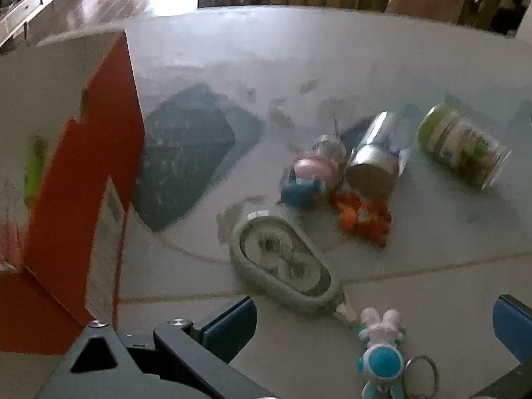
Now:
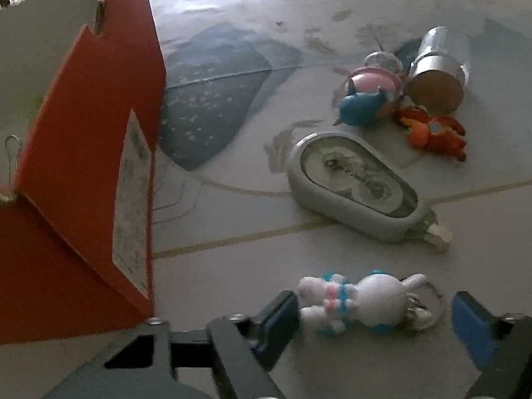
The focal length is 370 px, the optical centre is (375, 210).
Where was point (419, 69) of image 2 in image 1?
[356, 158]
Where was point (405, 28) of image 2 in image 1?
[364, 105]
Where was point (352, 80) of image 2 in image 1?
[294, 166]
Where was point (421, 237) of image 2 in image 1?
[331, 313]
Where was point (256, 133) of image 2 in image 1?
[212, 204]
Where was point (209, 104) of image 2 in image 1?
[177, 170]
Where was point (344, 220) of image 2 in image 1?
[270, 292]
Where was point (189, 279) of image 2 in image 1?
[144, 324]
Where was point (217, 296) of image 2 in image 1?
hidden
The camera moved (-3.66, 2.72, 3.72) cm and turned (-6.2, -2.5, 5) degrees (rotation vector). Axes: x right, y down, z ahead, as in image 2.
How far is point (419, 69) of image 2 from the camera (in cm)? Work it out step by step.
Match in image 1: (356, 158)
Lens distortion: too large to triangulate
Depth by eye ≈ 23.1 cm
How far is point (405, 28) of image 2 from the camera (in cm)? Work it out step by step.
Match in image 1: (364, 105)
Lens distortion: too large to triangulate
Depth by eye ≈ 32.6 cm
